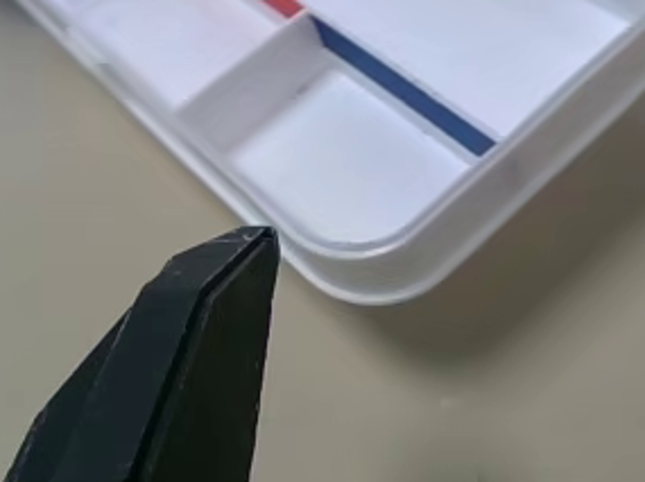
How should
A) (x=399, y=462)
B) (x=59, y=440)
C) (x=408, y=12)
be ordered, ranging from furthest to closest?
(x=408, y=12)
(x=399, y=462)
(x=59, y=440)

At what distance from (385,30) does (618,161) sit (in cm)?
6.7

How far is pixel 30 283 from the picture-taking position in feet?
0.708

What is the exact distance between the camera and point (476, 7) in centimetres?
22.0

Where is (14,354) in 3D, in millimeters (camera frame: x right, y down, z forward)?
(-66, 24, 207)

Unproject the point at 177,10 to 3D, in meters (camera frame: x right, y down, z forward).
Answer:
(-0.039, -0.063, 0.250)

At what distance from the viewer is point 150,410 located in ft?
0.276

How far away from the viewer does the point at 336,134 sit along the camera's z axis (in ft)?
0.704

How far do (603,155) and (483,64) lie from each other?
1.43 inches

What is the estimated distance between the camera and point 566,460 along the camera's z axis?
0.170 meters

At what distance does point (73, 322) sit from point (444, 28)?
0.111 meters

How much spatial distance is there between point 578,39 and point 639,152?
0.102 feet

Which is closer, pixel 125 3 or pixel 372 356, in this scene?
pixel 372 356

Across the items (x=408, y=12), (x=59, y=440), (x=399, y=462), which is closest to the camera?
(x=59, y=440)

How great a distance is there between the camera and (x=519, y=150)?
0.176 metres

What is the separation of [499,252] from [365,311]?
0.033 meters

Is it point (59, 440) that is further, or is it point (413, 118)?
point (413, 118)

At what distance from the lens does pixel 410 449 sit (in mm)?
178

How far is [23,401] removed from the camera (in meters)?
0.200

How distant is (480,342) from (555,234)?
32mm

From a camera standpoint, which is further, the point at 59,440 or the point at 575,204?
the point at 575,204

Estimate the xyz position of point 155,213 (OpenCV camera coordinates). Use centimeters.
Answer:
(-3.9, -0.7, 22.0)

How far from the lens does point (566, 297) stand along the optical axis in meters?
0.188
